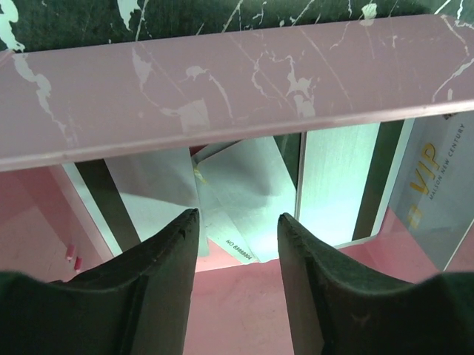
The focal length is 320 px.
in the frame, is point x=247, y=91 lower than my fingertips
No.
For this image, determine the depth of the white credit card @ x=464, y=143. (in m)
I'd estimate 0.124 m.
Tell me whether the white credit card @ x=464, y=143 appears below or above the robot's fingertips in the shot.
In the shot, the white credit card @ x=464, y=143 is above the robot's fingertips.
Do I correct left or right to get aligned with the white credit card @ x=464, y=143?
Right, judging by the image.
